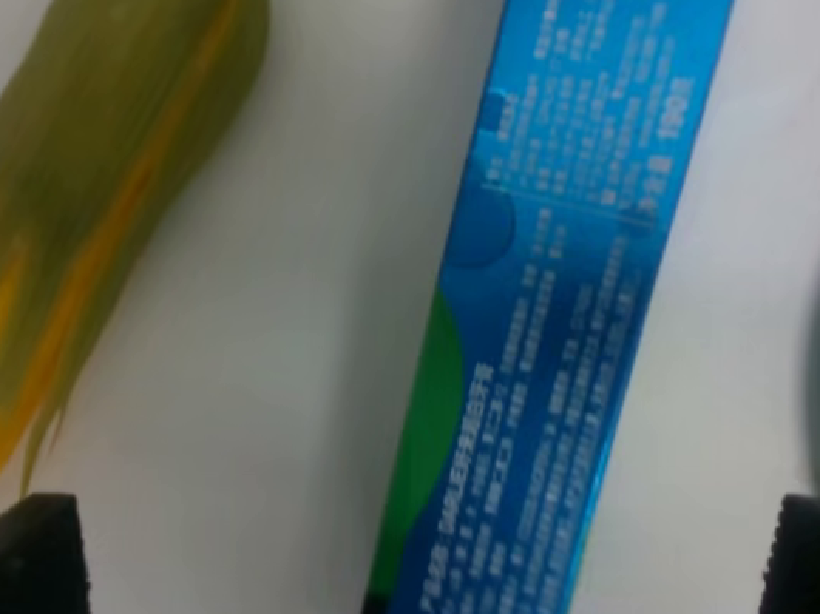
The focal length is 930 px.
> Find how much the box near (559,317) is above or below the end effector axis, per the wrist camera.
up by 1 cm
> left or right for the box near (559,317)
right
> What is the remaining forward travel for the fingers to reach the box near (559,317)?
roughly 7 cm
